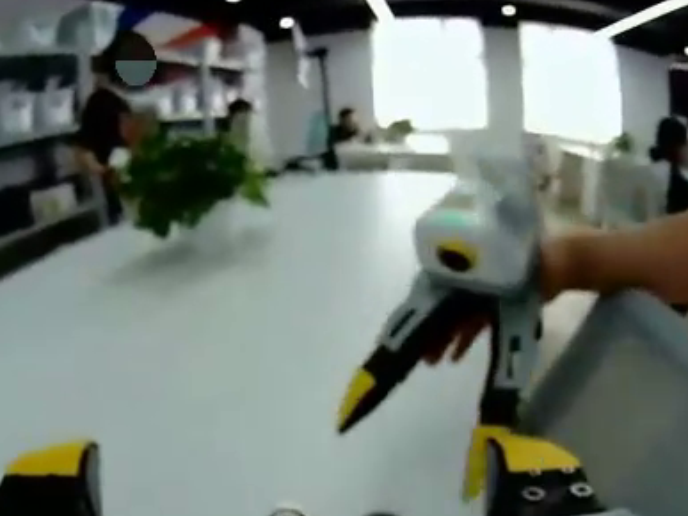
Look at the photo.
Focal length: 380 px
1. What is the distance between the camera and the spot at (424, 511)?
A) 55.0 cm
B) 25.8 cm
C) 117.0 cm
B
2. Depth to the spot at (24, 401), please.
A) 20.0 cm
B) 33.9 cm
B
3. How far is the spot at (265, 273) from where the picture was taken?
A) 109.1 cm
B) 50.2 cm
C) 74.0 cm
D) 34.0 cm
C
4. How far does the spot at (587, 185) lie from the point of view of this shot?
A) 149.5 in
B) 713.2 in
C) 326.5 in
A
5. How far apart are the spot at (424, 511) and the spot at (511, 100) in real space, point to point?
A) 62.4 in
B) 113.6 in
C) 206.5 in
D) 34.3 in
C
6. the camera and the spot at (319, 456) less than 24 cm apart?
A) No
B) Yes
A
